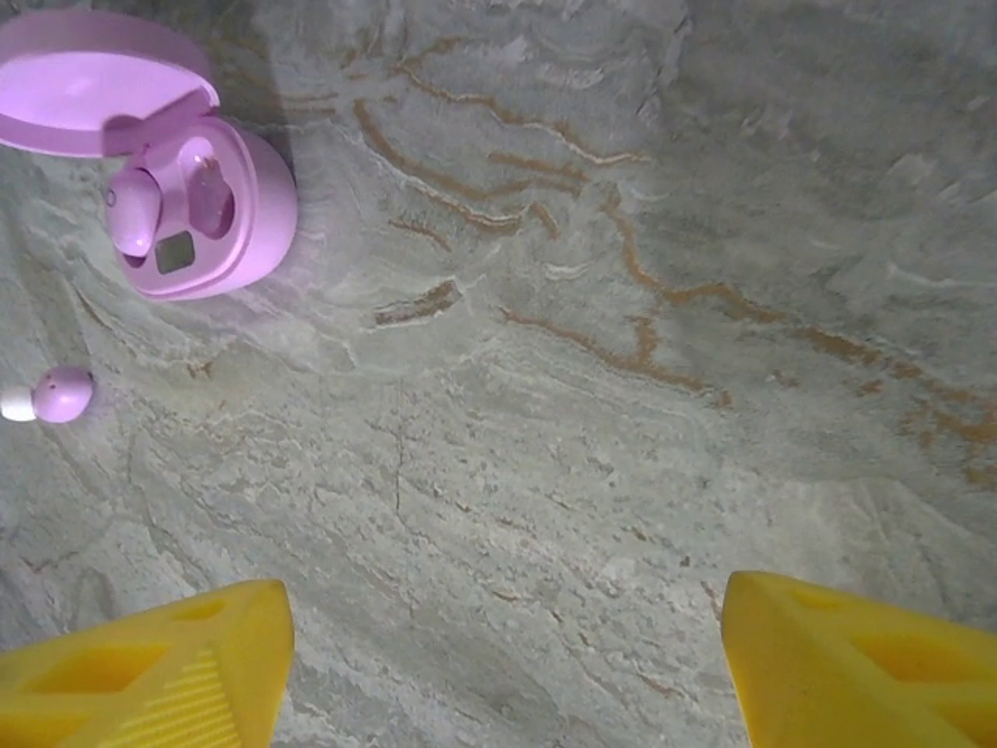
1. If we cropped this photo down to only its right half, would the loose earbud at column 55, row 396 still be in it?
no
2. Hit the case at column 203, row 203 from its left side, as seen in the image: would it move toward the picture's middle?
yes
